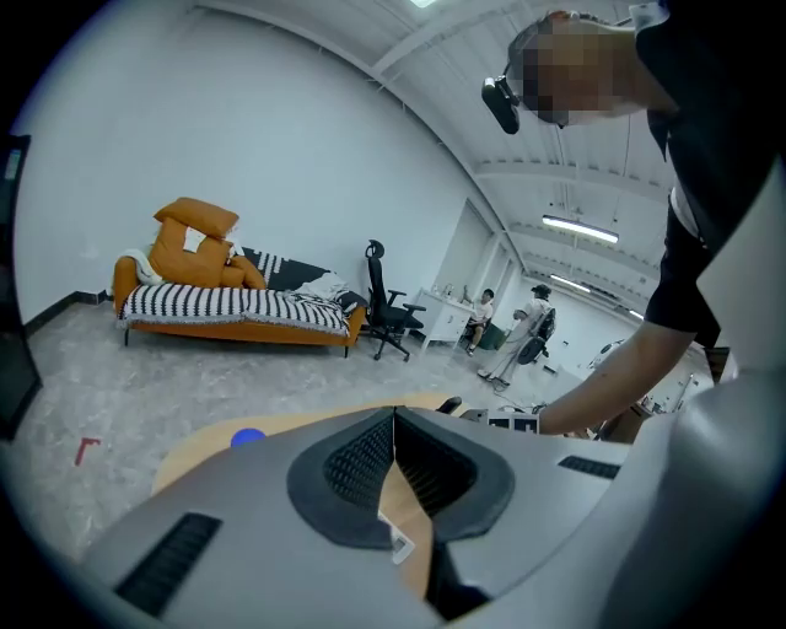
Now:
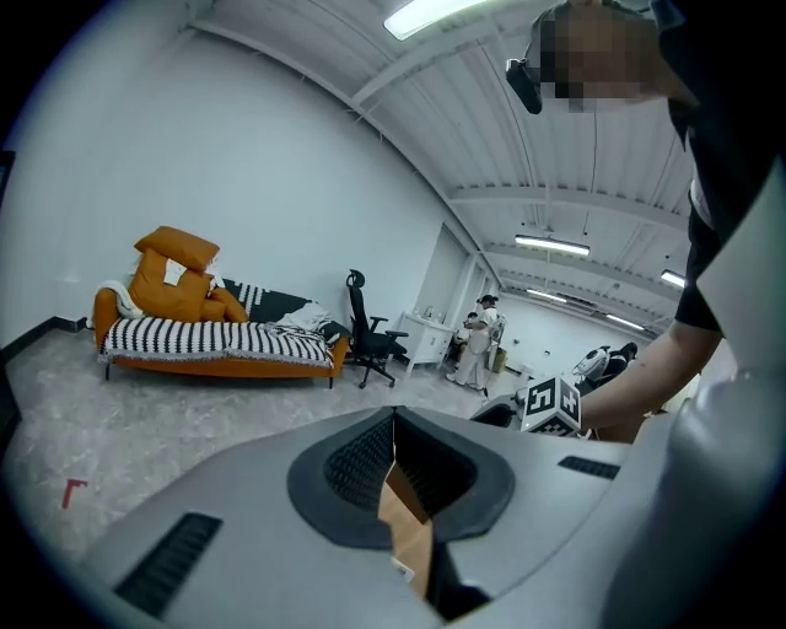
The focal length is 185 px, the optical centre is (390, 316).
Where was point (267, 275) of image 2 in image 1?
[286, 245]
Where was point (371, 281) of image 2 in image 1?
[390, 253]
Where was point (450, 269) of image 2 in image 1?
[472, 247]
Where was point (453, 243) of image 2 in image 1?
[477, 220]
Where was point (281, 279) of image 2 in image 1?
[300, 249]
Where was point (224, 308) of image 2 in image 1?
[242, 275]
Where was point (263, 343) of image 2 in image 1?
[281, 309]
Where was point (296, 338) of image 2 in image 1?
[313, 306]
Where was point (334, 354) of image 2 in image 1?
[351, 323]
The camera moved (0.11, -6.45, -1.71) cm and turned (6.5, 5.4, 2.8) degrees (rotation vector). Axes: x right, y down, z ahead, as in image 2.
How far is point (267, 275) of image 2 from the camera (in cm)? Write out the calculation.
Same point in image 1: (286, 245)
Lens distortion: too large to triangulate
Estimated depth ≈ 146.3 cm
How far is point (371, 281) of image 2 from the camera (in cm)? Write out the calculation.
Same point in image 1: (390, 253)
Lens distortion: small
Corrected for the turn = (390, 253) rotated by (-6.5, -5.4, -2.8) degrees = (370, 276)
Shift in y = 276 − 281 = -5 px, too small to triangulate
Estimated depth ≈ 226.8 cm
